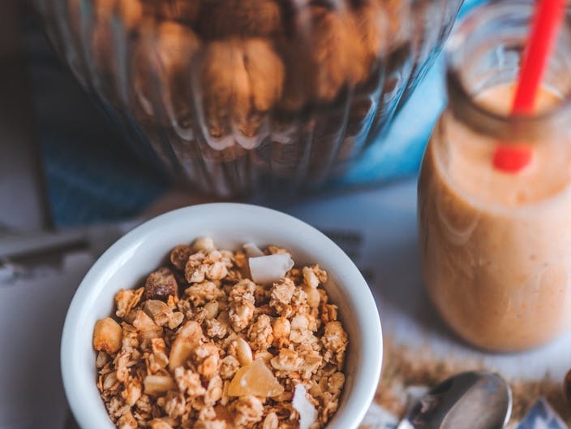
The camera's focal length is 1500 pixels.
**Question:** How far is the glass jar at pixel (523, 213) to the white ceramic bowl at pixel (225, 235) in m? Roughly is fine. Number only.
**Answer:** 0.11

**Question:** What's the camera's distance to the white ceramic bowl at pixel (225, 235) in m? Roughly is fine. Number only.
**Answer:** 0.53

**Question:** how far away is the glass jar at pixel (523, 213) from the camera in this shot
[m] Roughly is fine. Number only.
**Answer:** 0.49

